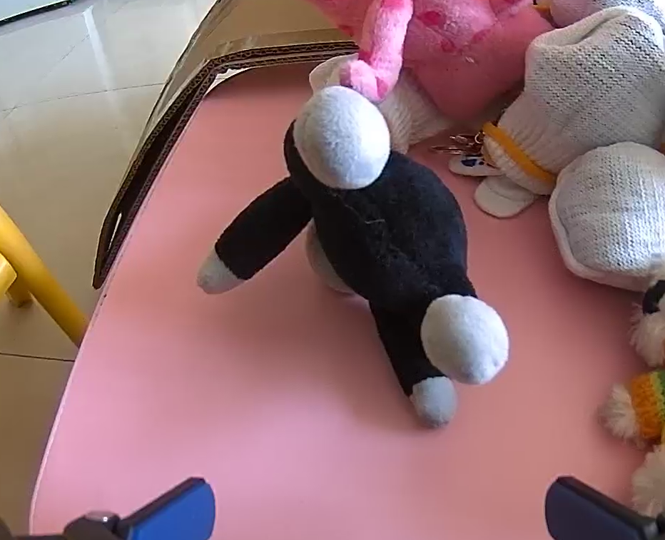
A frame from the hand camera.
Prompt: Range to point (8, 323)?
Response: 57.1 cm

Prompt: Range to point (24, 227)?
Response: 69.8 cm

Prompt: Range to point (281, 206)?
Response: 19.9 cm

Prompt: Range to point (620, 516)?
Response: 8.8 cm

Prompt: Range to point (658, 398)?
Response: 16.6 cm

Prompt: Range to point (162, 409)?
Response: 20.4 cm

